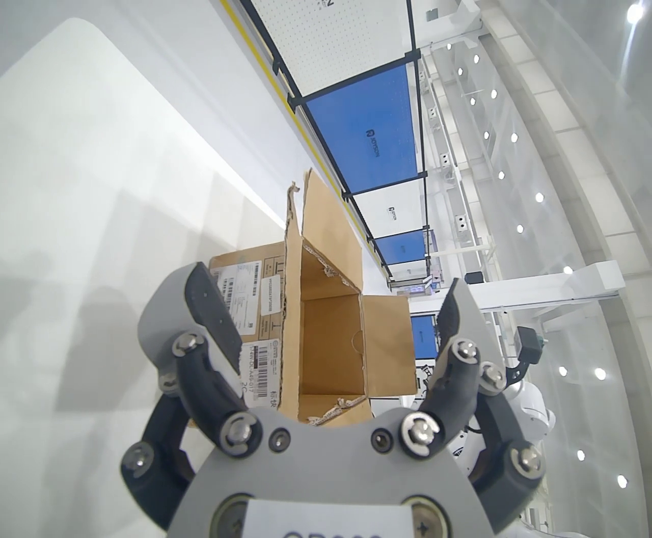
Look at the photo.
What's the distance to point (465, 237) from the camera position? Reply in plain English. It's about 585 cm away.
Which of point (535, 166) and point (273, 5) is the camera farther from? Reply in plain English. Looks like point (535, 166).
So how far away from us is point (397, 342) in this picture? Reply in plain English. 53 cm, roughly.
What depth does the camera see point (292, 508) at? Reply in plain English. Roughly 4 cm from the viewpoint.
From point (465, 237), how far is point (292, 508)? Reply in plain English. Close to 669 cm.
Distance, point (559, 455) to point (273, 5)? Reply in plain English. Straight line: 808 cm.
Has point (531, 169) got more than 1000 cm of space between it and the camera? No.
